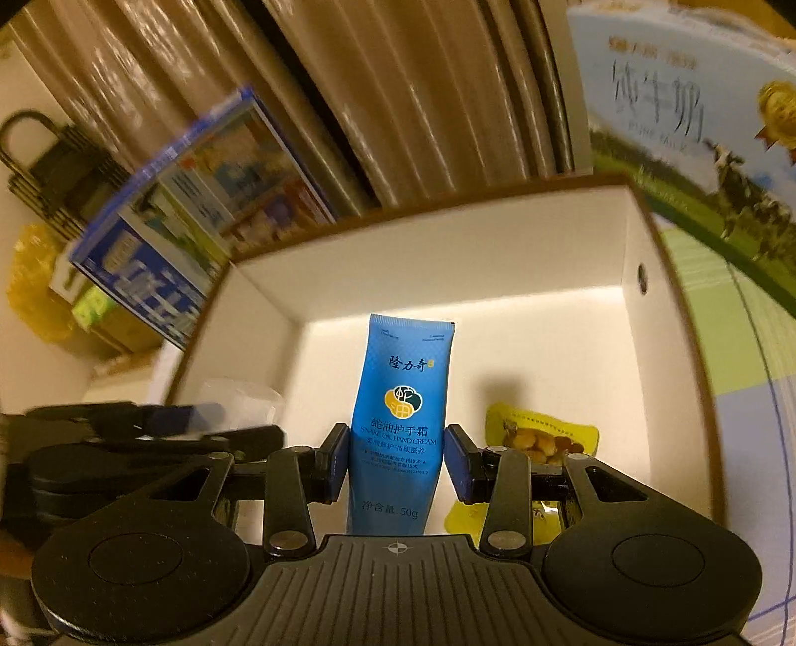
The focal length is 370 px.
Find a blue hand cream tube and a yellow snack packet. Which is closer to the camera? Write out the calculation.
Blue hand cream tube: pixel (401, 398), depth ≈ 12.9 cm
Yellow snack packet: pixel (543, 438), depth ≈ 22.7 cm
Comparison: 12.9 < 22.7
Closer: blue hand cream tube
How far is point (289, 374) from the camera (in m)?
0.368
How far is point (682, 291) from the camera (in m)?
0.138
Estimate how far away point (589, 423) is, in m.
0.231
